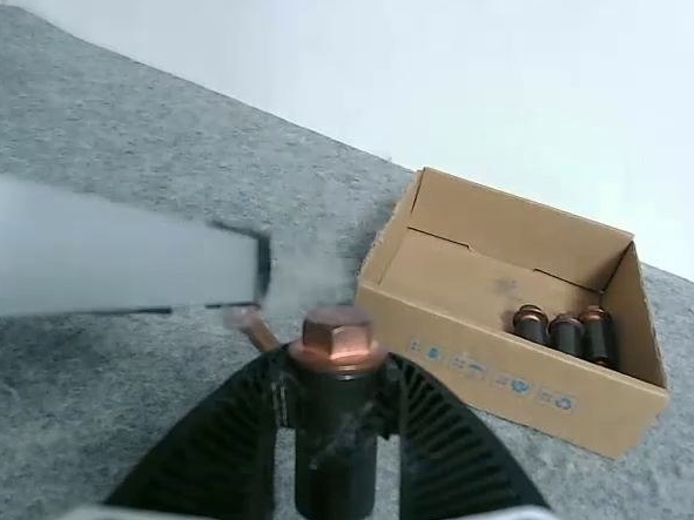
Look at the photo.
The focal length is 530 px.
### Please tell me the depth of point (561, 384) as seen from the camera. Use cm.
24.7 centimetres

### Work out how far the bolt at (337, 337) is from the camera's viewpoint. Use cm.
10.2 centimetres

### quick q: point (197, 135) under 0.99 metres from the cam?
Yes

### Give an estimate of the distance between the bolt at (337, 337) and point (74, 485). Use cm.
16.5 centimetres

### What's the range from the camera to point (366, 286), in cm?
25.6 centimetres

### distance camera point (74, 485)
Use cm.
20.9 centimetres

